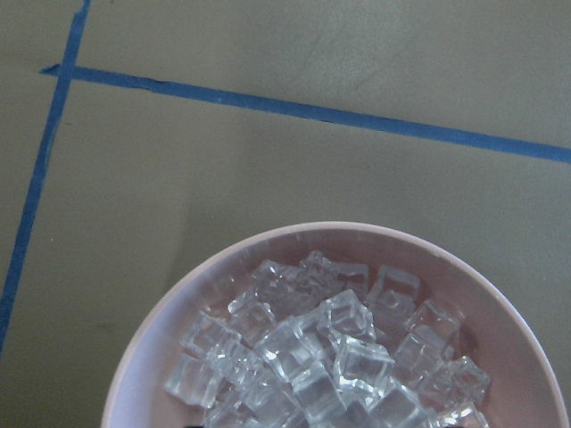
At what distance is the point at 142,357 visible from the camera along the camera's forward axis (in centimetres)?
20.9

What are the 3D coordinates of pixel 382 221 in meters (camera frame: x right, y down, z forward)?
(0.062, 0.006, 0.268)

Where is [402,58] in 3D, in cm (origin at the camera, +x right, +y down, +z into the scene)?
(7.8, -10.3, 27.6)

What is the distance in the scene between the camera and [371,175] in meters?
0.270

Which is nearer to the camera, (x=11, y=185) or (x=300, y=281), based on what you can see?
(x=300, y=281)

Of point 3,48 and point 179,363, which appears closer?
point 179,363

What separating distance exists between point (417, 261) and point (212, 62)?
7.22 inches

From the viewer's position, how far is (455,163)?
270 mm

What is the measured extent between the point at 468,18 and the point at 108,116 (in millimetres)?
251

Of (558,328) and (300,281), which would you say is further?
(558,328)

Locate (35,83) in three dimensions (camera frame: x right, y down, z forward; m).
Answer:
(-0.170, -0.088, 0.279)

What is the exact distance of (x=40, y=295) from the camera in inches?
10.59

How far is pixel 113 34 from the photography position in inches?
11.02

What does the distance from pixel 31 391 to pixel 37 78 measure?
20.8 centimetres

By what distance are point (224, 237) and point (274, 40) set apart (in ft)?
0.448

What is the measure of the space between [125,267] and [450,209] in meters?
0.215

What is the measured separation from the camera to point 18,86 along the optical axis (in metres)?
0.279

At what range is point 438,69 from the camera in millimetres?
275

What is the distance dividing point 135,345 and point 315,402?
0.313 ft

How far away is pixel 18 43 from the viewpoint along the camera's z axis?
0.281 m

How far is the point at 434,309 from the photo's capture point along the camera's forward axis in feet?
0.734
